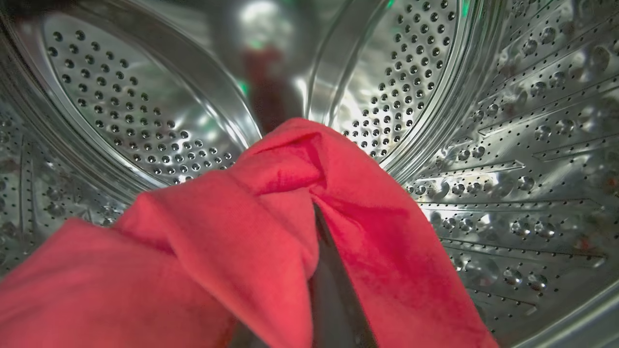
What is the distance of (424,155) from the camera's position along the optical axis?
12.58 inches

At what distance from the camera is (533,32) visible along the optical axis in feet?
0.69

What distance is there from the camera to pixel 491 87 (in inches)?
10.09

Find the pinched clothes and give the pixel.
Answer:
(218, 241)

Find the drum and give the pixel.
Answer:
[507,145]

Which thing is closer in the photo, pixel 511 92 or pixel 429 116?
pixel 511 92

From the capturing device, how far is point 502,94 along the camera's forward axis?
0.24m

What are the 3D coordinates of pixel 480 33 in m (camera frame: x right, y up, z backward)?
(0.189, 0.146, -0.248)

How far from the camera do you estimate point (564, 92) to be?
0.19 m

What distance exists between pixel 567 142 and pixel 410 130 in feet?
0.50

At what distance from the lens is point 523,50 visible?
0.22 metres

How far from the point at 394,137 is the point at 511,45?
152 mm

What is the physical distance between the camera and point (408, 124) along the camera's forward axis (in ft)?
1.02

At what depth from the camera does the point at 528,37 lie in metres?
0.22

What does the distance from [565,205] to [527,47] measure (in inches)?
6.09

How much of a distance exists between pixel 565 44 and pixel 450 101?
11.3cm

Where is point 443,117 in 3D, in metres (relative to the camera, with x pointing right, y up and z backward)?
(0.173, 0.063, -0.298)
